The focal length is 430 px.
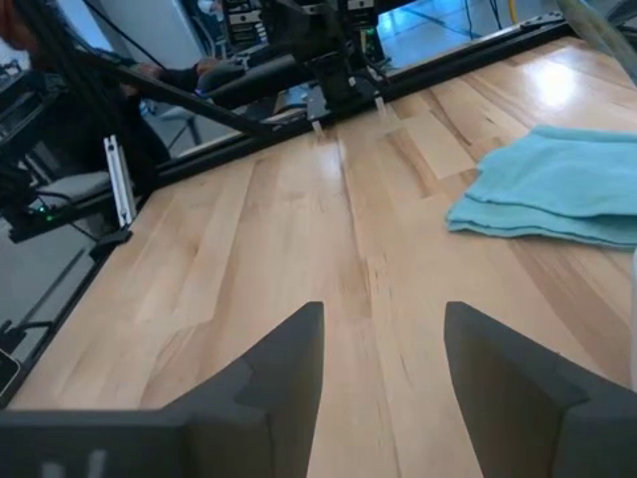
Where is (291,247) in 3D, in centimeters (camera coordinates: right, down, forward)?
(-2.6, 0.9, 43.1)

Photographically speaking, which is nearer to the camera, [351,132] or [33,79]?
[351,132]

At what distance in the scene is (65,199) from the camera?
0.823m

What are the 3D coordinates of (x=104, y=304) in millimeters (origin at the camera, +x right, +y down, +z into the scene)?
(-234, 72, 487)

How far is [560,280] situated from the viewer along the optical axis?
267 mm

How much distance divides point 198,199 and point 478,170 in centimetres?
41.0

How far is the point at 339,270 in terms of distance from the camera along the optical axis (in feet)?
1.211

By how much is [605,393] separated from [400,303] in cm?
25.1

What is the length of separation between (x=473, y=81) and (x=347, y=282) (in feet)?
1.423

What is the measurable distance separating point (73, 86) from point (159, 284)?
393mm

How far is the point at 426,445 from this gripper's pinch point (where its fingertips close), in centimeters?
14.5

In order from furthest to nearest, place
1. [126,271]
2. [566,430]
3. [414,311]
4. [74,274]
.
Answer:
[74,274] > [126,271] > [414,311] > [566,430]

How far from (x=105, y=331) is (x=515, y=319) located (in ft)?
1.245

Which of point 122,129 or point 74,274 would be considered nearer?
point 74,274

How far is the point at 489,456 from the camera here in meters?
0.080

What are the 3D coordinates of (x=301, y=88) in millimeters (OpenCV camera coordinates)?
(-37, -355, 1018)

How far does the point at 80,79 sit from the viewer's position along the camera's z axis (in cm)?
66.6

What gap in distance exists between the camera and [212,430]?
1.53 inches

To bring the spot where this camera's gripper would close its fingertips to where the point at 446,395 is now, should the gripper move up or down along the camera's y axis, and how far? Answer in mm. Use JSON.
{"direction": "down", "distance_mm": 68}

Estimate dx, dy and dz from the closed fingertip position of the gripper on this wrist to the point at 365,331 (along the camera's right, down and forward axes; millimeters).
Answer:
(15, 46, 192)

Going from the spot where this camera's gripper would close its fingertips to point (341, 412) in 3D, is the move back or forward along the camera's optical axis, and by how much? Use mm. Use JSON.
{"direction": "forward", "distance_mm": 146}

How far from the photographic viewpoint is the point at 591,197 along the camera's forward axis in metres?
0.301

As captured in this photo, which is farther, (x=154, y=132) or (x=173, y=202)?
(x=154, y=132)

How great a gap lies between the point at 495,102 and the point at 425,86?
6.90 inches

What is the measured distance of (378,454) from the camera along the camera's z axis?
22.3cm

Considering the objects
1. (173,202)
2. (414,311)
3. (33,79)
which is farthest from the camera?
(33,79)

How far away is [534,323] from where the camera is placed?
0.817 feet
